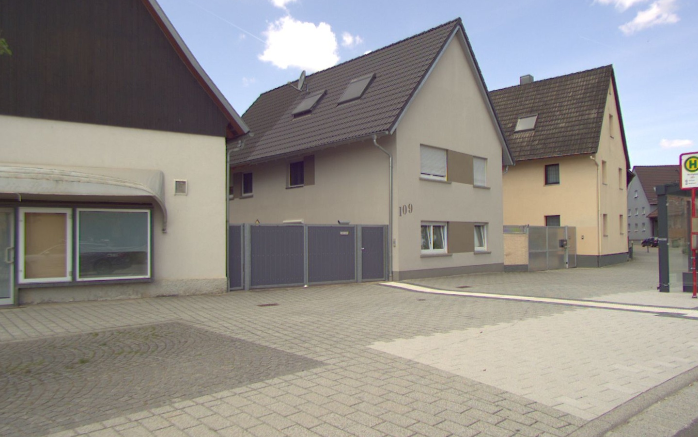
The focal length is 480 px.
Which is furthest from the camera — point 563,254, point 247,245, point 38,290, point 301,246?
point 563,254

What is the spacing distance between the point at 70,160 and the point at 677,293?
548 inches

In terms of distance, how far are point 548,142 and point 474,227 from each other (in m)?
9.62

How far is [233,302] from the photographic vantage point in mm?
10775

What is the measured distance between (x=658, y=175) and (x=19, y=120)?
284 feet

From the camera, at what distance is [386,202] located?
625 inches

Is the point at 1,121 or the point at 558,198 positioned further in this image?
the point at 558,198

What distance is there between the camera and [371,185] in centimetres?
1634

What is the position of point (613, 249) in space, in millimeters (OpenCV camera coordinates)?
(13690, 1539, 25377)

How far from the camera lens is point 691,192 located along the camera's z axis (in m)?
12.5

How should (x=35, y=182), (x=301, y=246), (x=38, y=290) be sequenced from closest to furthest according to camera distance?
(x=35, y=182)
(x=38, y=290)
(x=301, y=246)

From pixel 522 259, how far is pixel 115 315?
16.7m

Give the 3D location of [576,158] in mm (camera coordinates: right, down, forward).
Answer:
(11367, -2878, 24533)

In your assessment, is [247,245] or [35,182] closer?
[35,182]

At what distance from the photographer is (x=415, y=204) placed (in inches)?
635

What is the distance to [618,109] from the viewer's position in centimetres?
2710

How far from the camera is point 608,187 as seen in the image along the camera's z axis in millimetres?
25001

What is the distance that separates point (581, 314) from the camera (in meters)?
8.31

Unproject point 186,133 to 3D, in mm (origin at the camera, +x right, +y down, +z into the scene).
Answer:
(-4129, -2066, 12100)

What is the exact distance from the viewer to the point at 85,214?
420 inches

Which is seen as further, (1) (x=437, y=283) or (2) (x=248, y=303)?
(1) (x=437, y=283)

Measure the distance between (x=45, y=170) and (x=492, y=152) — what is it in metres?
15.9

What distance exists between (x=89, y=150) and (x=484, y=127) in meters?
14.4
